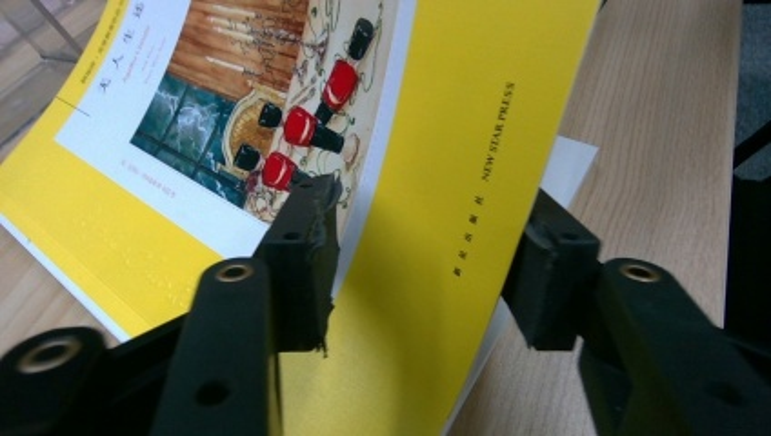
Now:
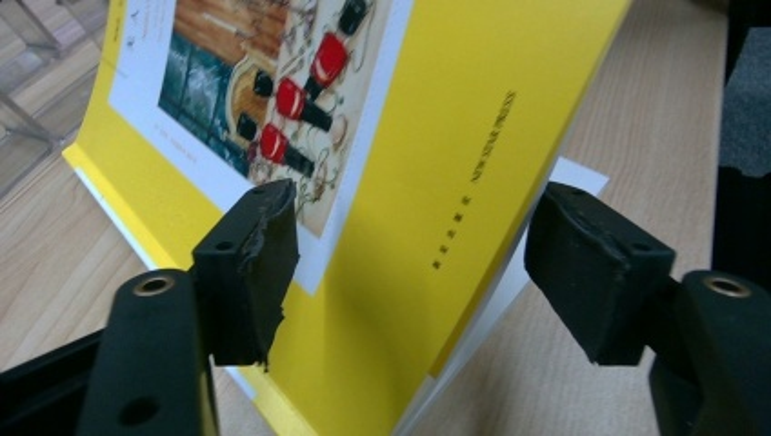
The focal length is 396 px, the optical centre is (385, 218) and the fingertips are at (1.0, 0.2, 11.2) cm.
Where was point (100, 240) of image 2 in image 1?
[23, 279]
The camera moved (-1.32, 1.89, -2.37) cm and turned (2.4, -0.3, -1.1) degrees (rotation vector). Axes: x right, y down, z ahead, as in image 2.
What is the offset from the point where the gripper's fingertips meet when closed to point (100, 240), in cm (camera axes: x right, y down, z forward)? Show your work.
Match in image 1: (23, 279)
Lens distortion: small
Without the rotation = (23, 279) rotated by (-2.4, 0.3, 1.1) degrees = (23, 289)
Disparity in x = 23 − 100 = -77 px
Pixels from centre = 23 − 385 = -362 px
Depth = (focal length × move right − pixels from centre × move ahead) ÷ disparity = (396 × (-1.32) − (-362) × (-2.37)) ÷ (-77) = (-522.72 − 857.94) ÷ (-77) = -1380.66 ÷ (-77) = 17.9 cm
Right of the camera = (x − centre x) × depth ÷ focal length = (100 − 385) × 17.9 ÷ 396 = -12.9 cm
Down from the camera = (y − centre y) × depth ÷ focal length = (240 − 218) × 17.9 ÷ 396 = 1.0 cm
From the fingertips = (right, down, depth) − fingertips = (-12.9, 1.0, 17.9) − (1.0, 0.2, 11.2) = (-13.9, 0.8, 6.7) cm
Between the fingers? no
